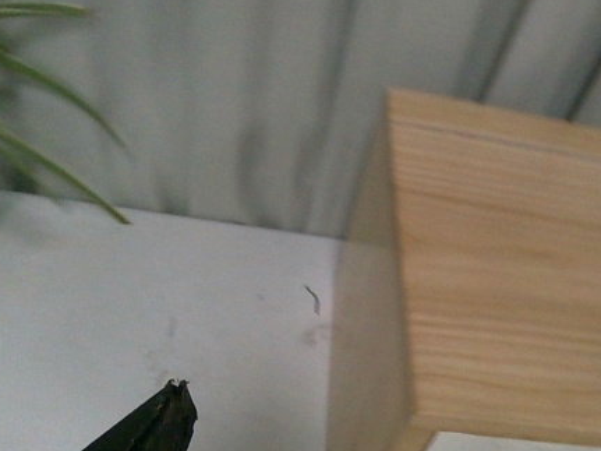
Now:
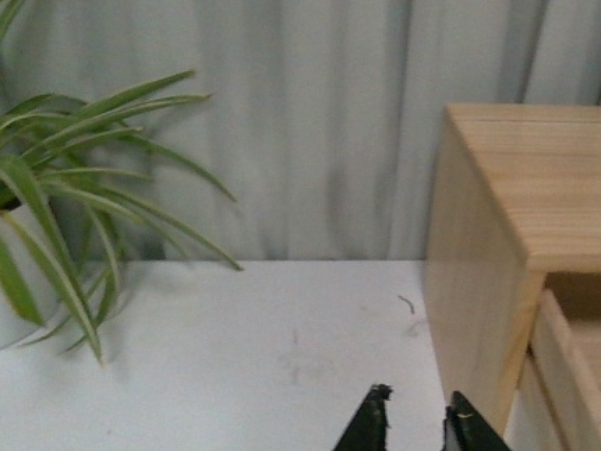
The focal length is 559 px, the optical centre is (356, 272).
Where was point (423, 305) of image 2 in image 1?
[330, 302]
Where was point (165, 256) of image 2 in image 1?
[37, 190]
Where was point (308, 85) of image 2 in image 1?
[222, 24]
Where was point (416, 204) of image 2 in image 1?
[342, 184]
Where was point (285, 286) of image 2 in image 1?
[175, 254]
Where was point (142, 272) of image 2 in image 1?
[4, 209]
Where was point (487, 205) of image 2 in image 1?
[393, 282]
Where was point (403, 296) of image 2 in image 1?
[310, 288]
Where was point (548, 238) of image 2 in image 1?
[449, 383]
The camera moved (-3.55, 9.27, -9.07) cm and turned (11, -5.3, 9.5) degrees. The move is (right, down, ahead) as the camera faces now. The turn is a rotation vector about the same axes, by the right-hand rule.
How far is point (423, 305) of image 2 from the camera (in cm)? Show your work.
Match in image 1: (330, 302)
Lens distortion: small
Corrected for the turn = (330, 302) rotated by (-11, 5.3, -9.5) degrees = (396, 411)
Shift in y = 411 − 305 = 106 px
Pixels from centre = 411 − 272 = 139 px
Depth = (focal length × move down − pixels from centre × move ahead) / shift = (559 × 9.27 − 139 × (-9.07)) / 106 = (5181.93 − (-1260.73)) / 106 = 6442.66 / 106 = 60.8 cm
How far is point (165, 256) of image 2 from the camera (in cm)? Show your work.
Match in image 1: (37, 190)
Lens distortion: small
Corrected for the turn = (37, 190) rotated by (-11, 5.3, -9.5) degrees = (102, 346)
Shift in y = 346 − 256 = 90 px
Pixels from centre = 346 − 272 = 74 px
Depth = (focal length × move down − pixels from centre × move ahead) / shift = (559 × 9.27 − 74 × (-9.07)) / 90 = (5181.93 − (-671.18)) / 90 = 5853.11 / 90 = 65.0 cm
